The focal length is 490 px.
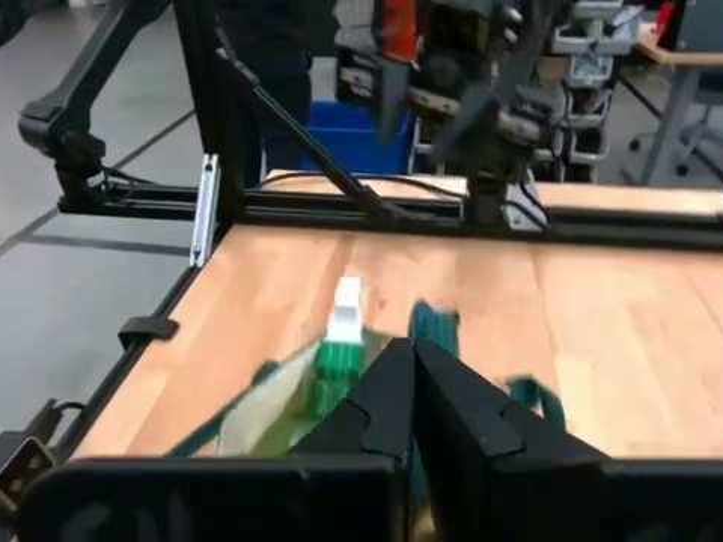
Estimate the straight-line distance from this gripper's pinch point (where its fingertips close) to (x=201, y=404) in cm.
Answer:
39.6

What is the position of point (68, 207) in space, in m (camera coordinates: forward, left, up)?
(0.754, 0.458, 0.100)

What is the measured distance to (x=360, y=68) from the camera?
407 millimetres

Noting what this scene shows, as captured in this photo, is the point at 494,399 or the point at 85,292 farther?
the point at 85,292

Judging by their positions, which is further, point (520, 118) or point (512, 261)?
point (512, 261)

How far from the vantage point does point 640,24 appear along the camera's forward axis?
2044 millimetres

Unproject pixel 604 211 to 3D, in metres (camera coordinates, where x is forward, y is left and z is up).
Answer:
(0.694, -0.349, 0.085)

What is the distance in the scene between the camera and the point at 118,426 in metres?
0.435

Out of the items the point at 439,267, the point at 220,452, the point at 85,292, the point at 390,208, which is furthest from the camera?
the point at 85,292

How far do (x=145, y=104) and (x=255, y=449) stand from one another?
412.3 cm

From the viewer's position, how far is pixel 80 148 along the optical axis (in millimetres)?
702

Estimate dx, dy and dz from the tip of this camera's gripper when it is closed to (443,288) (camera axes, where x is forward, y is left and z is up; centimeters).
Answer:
(47.8, -8.9, -0.2)

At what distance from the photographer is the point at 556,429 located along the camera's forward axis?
0.065m

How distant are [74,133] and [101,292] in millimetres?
1585

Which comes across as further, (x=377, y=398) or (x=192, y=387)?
(x=192, y=387)

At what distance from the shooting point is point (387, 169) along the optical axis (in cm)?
225.2

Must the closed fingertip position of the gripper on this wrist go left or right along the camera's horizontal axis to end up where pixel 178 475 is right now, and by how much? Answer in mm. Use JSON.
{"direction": "left", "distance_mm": 24}

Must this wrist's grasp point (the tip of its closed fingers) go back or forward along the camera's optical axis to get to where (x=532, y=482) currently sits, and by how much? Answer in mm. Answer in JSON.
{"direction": "back", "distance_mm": 62}

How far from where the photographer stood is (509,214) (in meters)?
0.671

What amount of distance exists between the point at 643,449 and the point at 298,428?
0.308 metres

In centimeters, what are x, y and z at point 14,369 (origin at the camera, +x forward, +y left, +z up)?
(171.6, 124.3, -35.3)

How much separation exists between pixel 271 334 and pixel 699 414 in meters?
0.417

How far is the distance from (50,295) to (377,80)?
7.090 feet

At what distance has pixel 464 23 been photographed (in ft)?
1.180

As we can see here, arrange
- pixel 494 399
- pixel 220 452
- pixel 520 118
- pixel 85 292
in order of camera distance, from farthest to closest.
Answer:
pixel 85 292 > pixel 520 118 > pixel 220 452 > pixel 494 399

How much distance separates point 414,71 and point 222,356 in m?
0.333

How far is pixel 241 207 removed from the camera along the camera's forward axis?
28.01 inches
